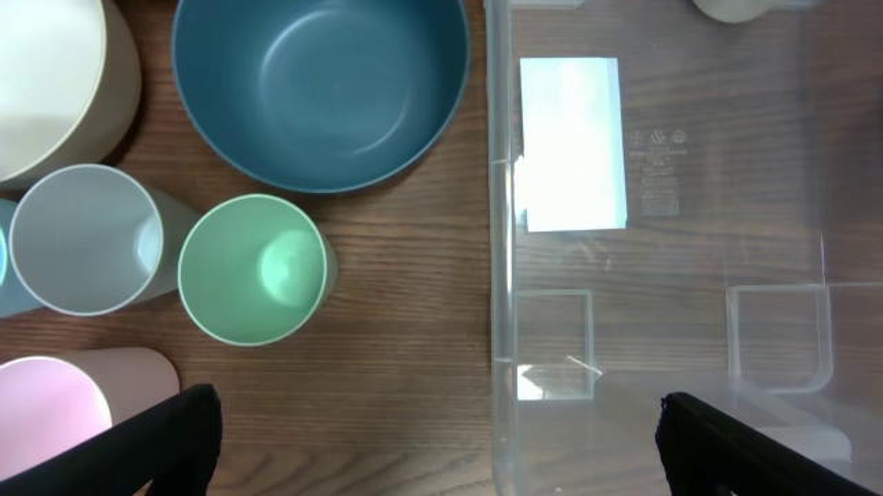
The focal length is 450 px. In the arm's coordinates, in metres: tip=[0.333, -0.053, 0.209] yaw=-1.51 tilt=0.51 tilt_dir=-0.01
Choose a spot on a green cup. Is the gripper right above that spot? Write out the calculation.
Green cup: pixel (255, 269)
Spot straight below the gripper: (428, 314)
Error right in the image ≈ -0.117 m
Error up in the image ≈ 0.030 m
Image right, in the arm's axes = (cos(yaw), sin(yaw)) = (cos(-1.51), sin(-1.51)) = (0.061, -0.998)
Image up, in the arm's axes = (-sin(yaw), cos(yaw)) = (0.998, 0.061)
Move = error right × image right + error up × image up = -0.117 × (0.061, -0.998) + 0.030 × (0.998, 0.061) = (0.023, 0.119) m
Target = tip + move = (0.333, -0.053) + (0.023, 0.119) = (0.356, 0.066) m
Distance to move = √(0.023² + 0.119²) = 0.121 m
Lined up (within 0.02 m)? 0.121 ≥ 0.02, so no
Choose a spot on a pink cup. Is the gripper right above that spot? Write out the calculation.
Pink cup: pixel (55, 415)
Spot straight below the gripper: (428, 314)
Error right in the image ≈ -0.224 m
Error up in the image ≈ -0.059 m
Image right, in the arm's axes = (cos(yaw), sin(yaw)) = (cos(-1.51), sin(-1.51)) = (0.061, -0.998)
Image up, in the arm's axes = (-sin(yaw), cos(yaw)) = (0.998, 0.061)
Move = error right × image right + error up × image up = -0.224 × (0.061, -0.998) + (-0.059) × (0.998, 0.061) = (-0.073, 0.220) m
Target = tip + move = (0.333, -0.053) + (-0.073, 0.220) = (0.260, 0.167) m
Distance to move = √((-0.073)² + 0.220²) = 0.232 m
Lined up (within 0.02 m)? 0.232 ≥ 0.02, so no
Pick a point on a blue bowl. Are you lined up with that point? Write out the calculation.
Blue bowl: pixel (324, 83)
Spot straight below the gripper: (428, 314)
Error right in the image ≈ -0.076 m
Error up in the image ≈ 0.162 m
Image right, in the arm's axes = (cos(yaw), sin(yaw)) = (cos(-1.51), sin(-1.51)) = (0.061, -0.998)
Image up, in the arm's axes = (-sin(yaw), cos(yaw)) = (0.998, 0.061)
Move = error right × image right + error up × image up = -0.076 × (0.061, -0.998) + 0.162 × (0.998, 0.061) = (0.157, 0.086) m
Target = tip + move = (0.333, -0.053) + (0.157, 0.086) = (0.490, 0.033) m
Distance to move = √(0.157² + 0.086²) = 0.179 m
Lined up (within 0.02 m)? 0.179 ≥ 0.02, so no
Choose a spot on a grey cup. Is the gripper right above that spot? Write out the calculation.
Grey cup: pixel (83, 240)
Spot straight below the gripper: (428, 314)
Error right in the image ≈ -0.208 m
Error up in the image ≈ 0.046 m
Image right, in the arm's axes = (cos(yaw), sin(yaw)) = (cos(-1.51), sin(-1.51)) = (0.061, -0.998)
Image up, in the arm's axes = (-sin(yaw), cos(yaw)) = (0.998, 0.061)
Move = error right × image right + error up × image up = -0.208 × (0.061, -0.998) + 0.046 × (0.998, 0.061) = (0.033, 0.210) m
Target = tip + move = (0.333, -0.053) + (0.033, 0.210) = (0.366, 0.157) m
Distance to move = √(0.033² + 0.210²) = 0.213 m
Lined up (within 0.02 m)? 0.213 ≥ 0.02, so no
